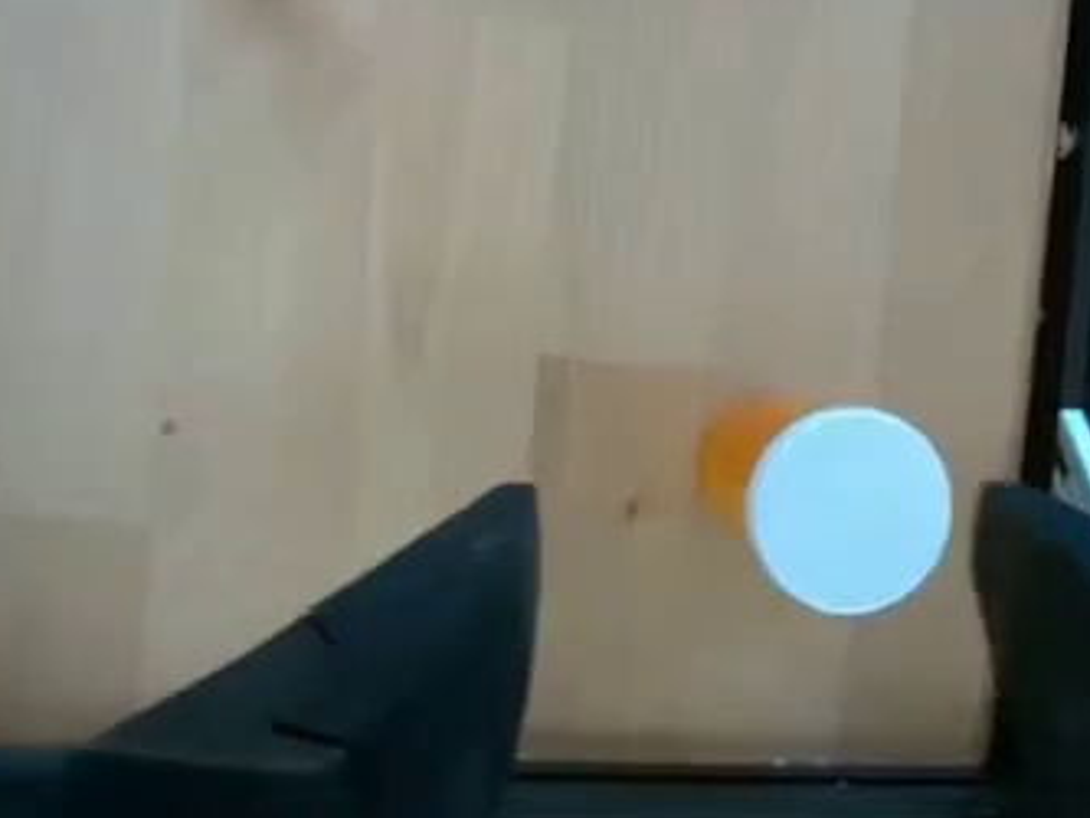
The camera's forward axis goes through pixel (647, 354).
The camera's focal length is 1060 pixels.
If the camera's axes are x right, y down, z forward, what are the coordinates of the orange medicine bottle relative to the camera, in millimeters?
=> [44, 34, 235]
